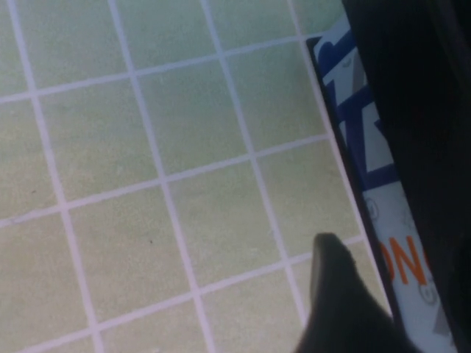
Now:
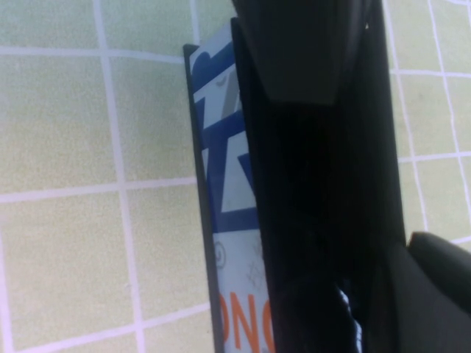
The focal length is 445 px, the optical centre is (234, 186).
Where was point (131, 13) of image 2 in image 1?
[235, 16]
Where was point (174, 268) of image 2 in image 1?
[306, 215]
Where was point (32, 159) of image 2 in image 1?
[184, 147]
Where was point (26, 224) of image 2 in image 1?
[190, 195]
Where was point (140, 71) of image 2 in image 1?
[250, 61]
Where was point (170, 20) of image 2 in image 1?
[267, 12]
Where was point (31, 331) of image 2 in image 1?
[207, 272]
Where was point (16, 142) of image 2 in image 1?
[171, 136]
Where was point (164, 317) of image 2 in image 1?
[305, 255]
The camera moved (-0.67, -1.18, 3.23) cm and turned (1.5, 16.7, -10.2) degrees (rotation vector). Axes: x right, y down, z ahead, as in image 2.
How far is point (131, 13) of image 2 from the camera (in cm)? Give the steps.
Match in image 1: (235, 16)
Lens distortion: small
Without the rotation = (235, 16) rotated by (-1.5, -16.7, 10.2) degrees = (134, 15)
Shift in x = 134 - 131 = 3 px, too small to triangulate
Depth ~ 17.1 cm
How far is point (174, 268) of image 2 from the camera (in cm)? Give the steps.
Match in image 1: (306, 215)
Lens distortion: small
Without the rotation = (306, 215) rotated by (-1.5, -16.7, 10.2) degrees = (169, 227)
Shift in y = 227 - 268 = -41 px
Pixels from centre = 227 - 186 = 41 px
Depth = (focal length * move down - pixels from centre * move ahead) / shift = (445 * (-1.18) - 41 * 3.23) / (-41) = (-525.1 - 132.43) / (-41) = -657.53 / (-41) = 16.0 cm
